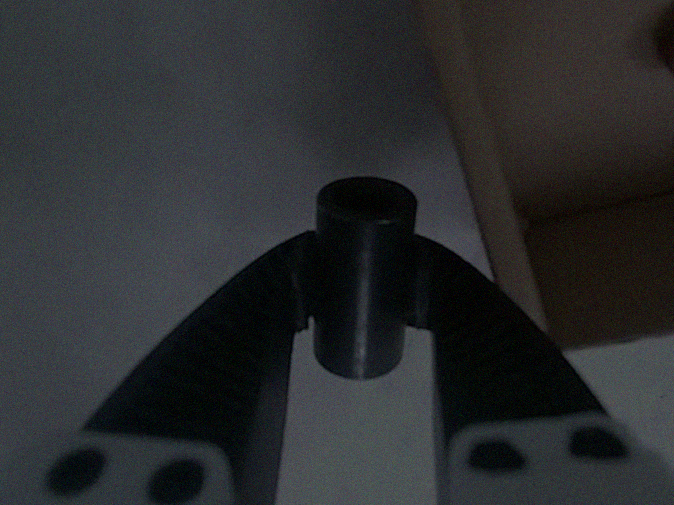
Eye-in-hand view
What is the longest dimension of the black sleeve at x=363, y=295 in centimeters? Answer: about 4.1 cm
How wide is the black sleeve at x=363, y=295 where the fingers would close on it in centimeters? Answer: about 2.6 cm
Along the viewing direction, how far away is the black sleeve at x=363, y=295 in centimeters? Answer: about 11.6 cm
